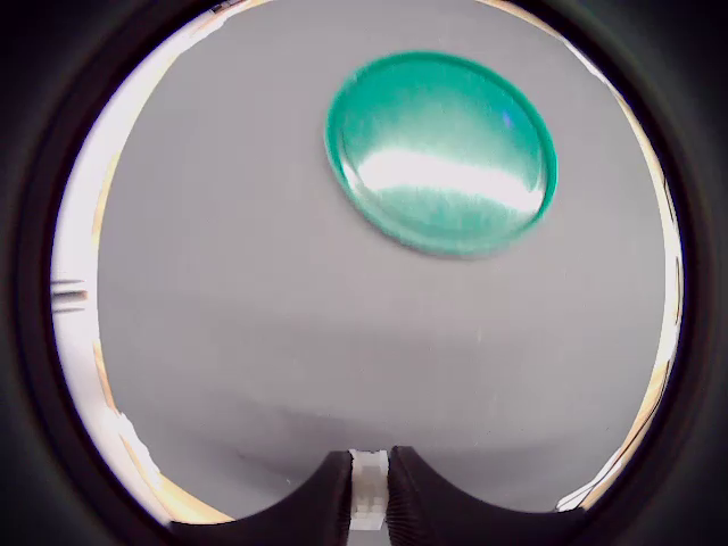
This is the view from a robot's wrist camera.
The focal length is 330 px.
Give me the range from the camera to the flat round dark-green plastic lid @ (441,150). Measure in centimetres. About 10 cm.
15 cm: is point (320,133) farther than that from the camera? No.
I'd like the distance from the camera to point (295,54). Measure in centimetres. That's 11 cm.
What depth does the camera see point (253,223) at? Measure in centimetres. 11 cm, roughly.
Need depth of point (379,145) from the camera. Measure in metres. I'd say 0.10 m.
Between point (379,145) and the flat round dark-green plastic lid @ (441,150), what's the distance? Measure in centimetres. About 2 cm apart.
